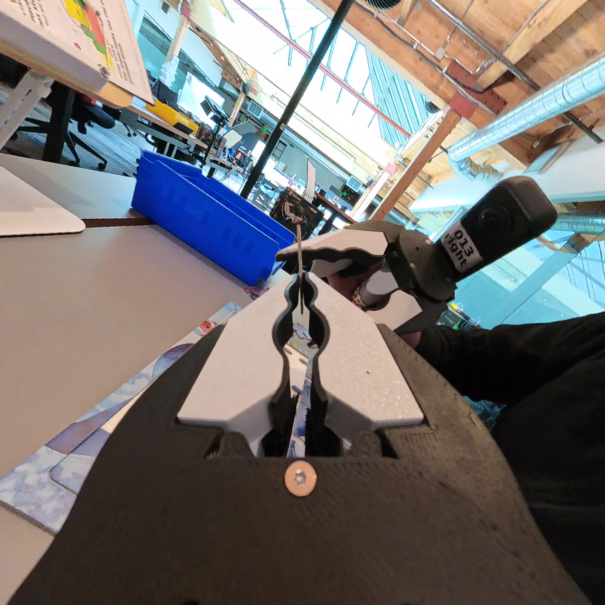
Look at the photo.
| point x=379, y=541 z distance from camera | 4 centimeters |
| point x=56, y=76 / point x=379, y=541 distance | 41 centimeters |
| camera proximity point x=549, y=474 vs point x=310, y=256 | point x=310, y=256 |
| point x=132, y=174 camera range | 288 centimeters |
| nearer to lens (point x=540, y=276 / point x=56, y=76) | point x=56, y=76 |
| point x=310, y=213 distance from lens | 178 centimeters |
